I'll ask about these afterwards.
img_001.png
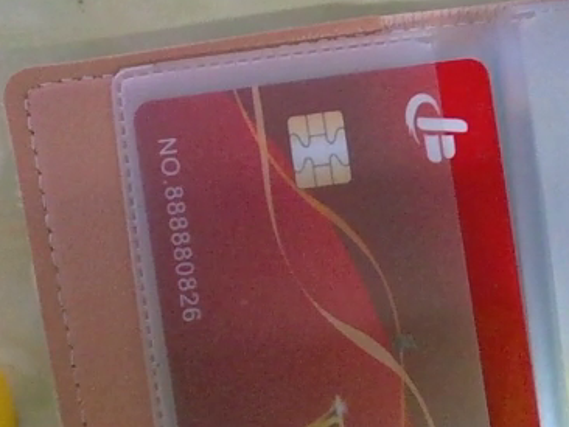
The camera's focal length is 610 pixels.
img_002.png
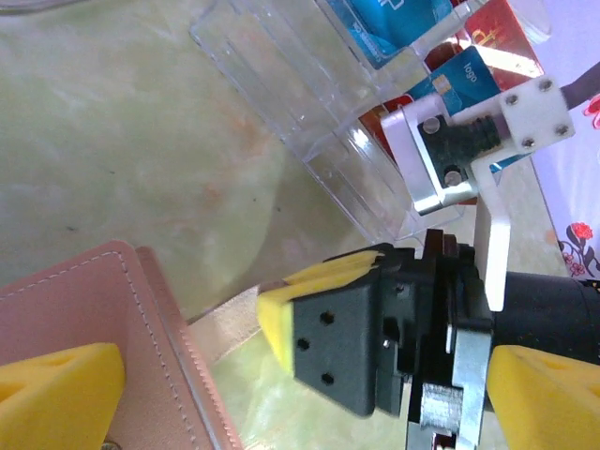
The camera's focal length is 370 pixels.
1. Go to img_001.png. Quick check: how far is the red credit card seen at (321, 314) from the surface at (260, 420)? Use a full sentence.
Between the red credit card seen at (321, 314) and the surface at (260, 420), the distance is 18 mm.
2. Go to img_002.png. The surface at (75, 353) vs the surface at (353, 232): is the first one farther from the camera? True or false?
false
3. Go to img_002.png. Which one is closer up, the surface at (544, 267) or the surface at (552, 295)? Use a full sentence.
Between the surface at (552, 295) and the surface at (544, 267), the nearer to the camera turns out to be the surface at (552, 295).
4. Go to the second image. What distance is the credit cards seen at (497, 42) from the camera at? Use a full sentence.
The range from the camera to the credit cards seen at (497, 42) is 228 mm.
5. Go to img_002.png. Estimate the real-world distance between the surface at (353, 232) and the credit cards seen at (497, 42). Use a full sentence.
The Euclidean distance from the surface at (353, 232) to the credit cards seen at (497, 42) measures 150 mm.
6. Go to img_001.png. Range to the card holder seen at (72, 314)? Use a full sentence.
The range from the camera to the card holder seen at (72, 314) is 95 mm.
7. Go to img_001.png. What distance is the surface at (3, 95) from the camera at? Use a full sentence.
The surface at (3, 95) sits 98 mm from the camera.
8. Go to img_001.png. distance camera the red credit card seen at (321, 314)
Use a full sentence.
Seen from the camera, the red credit card seen at (321, 314) lies at a depth of 92 mm.
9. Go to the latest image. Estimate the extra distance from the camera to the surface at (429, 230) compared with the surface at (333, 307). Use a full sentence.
Compared with the surface at (333, 307), the surface at (429, 230) is farther from the lens by 51 mm.
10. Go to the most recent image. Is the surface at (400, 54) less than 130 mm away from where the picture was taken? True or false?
false
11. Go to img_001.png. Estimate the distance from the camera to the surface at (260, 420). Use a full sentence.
The surface at (260, 420) sits 93 mm from the camera.
